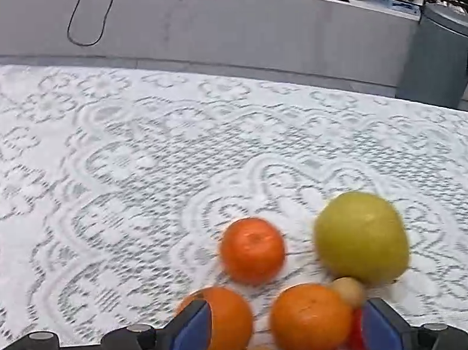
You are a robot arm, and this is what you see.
> If x increases rightward in the image, is the image x of the small bright orange mandarin at (253, 249) minus the image x of the large yellow-green pear-shaped fruit at (361, 238) positive or negative?
negative
> Looking at this photo, which side of the small bright orange mandarin at (253, 249) holds the large yellow-green pear-shaped fruit at (361, 238), right or left?
right
